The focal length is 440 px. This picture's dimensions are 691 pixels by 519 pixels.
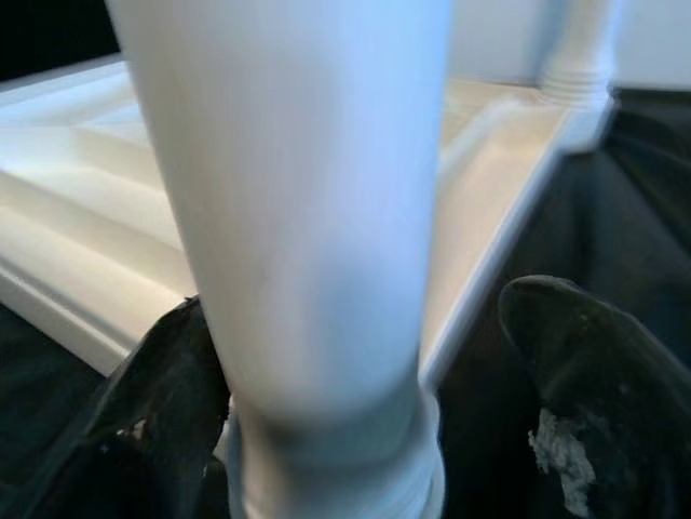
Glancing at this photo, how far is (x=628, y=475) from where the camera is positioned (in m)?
0.06

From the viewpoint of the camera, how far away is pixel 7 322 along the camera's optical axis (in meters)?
0.18

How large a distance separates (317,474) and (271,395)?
0.67 inches

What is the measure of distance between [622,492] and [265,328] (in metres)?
0.06

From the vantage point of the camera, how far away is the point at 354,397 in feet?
0.21

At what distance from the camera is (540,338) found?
0.08 meters

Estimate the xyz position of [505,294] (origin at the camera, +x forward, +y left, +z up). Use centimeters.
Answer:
(9.5, -3.5, -0.9)

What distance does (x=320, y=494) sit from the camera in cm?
7.3

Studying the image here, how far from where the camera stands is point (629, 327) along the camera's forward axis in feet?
0.21

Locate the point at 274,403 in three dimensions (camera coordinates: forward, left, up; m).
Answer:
(0.066, 0.011, -0.023)

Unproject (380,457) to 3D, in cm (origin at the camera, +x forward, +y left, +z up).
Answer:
(7.5, -0.6, -3.5)

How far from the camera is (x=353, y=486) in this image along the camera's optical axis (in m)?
0.07

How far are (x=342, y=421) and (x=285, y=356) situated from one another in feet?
0.05

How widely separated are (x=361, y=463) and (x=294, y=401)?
0.063ft

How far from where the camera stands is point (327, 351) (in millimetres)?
60

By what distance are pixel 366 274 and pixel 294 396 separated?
2.1 cm

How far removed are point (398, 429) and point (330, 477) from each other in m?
0.01

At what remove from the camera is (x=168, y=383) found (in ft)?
0.20
